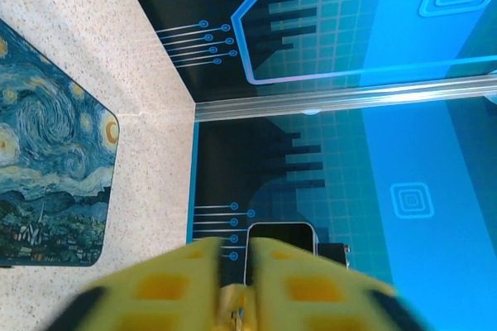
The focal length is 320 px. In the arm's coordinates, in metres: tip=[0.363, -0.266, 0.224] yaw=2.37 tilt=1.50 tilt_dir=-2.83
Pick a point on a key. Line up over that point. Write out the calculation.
Key: at (237, 320)
Where the gripper would land: left of the image
Error right in the image ≈ 0.011 m
Error up in the image ≈ -0.016 m
Image right, in the arm's axes = (cos(yaw), sin(yaw)) = (cos(2.37), sin(2.37)) = (-0.717, 0.697)
Image up, in the arm's axes = (-sin(yaw), cos(yaw)) = (-0.697, -0.717)
Move = error right × image right + error up × image up = 0.011 × (-0.717, 0.697) + (-0.016) × (-0.697, -0.717) = (0.003, 0.019) m
Goal = tip + move = (0.363, -0.266) + (0.003, 0.019) = (0.366, -0.247) m
Distance to move = √(0.003² + 0.019²) = 0.019 m
Already lined up (within 0.02 m)? 0.019 < 0.02, so yes
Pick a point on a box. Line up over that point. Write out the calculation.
Box: at (34, 153)
Where the gripper would land: left of the image
Error right in the image ≈ 0.049 m
Error up in the image ≈ 0.077 m
Image right, in the arm's axes = (cos(yaw), sin(yaw)) = (cos(2.37), sin(2.37)) = (-0.717, 0.697)
Image up, in the arm's axes = (-sin(yaw), cos(yaw)) = (-0.697, -0.717)
Move = error right × image right + error up × image up = 0.049 × (-0.717, 0.697) + 0.077 × (-0.697, -0.717) = (-0.089, -0.021) m
Goal = tip + move = (0.363, -0.266) + (-0.089, -0.021) = (0.274, -0.287) m
Distance to move = √((-0.089)² + (-0.021)²) = 0.091 m
Already lined up (within 0.02 m)? 0.091 ≥ 0.02, so no
